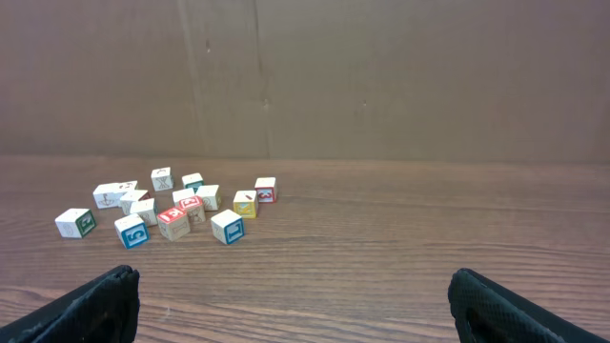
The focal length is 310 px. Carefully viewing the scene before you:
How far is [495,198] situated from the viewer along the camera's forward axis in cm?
46.9

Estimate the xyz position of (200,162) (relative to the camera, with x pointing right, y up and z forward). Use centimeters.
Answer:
(-21.6, 1.7, 65.6)

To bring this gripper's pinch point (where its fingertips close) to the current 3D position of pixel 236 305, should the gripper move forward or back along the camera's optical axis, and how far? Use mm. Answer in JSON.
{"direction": "forward", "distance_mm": 219}

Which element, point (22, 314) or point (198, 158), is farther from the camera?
point (198, 158)

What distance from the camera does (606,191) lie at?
47.0cm

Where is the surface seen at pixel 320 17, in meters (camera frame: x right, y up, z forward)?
(0.031, 0.258, 0.520)

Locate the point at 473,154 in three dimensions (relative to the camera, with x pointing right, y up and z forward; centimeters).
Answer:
(32.5, 3.0, 58.5)

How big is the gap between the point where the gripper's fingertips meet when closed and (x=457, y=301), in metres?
0.047

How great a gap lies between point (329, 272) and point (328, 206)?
13.9cm

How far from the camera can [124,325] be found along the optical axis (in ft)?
0.273

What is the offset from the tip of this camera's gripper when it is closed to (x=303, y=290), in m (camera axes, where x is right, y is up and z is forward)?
(0.001, -0.092, 0.233)

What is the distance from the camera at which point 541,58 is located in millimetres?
497

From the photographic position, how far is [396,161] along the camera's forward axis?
1.989ft

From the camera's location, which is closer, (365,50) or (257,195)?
(257,195)

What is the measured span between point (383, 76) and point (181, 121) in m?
0.416

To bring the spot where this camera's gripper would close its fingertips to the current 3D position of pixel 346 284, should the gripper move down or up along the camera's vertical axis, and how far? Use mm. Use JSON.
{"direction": "down", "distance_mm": 88}

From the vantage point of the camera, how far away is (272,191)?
480mm

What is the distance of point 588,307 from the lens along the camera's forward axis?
290 millimetres

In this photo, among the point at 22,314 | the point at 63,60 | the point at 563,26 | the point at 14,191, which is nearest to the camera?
the point at 22,314

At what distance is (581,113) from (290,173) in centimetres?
51.5

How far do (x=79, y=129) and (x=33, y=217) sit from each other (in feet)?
0.960

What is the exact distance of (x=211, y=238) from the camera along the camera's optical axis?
416mm

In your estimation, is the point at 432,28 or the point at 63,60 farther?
the point at 63,60

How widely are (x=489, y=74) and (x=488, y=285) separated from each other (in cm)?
54.9

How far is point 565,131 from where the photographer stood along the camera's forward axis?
0.541 metres

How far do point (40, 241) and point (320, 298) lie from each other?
40.0 centimetres

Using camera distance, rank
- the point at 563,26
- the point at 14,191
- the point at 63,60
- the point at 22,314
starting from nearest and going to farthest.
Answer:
the point at 22,314 → the point at 563,26 → the point at 14,191 → the point at 63,60
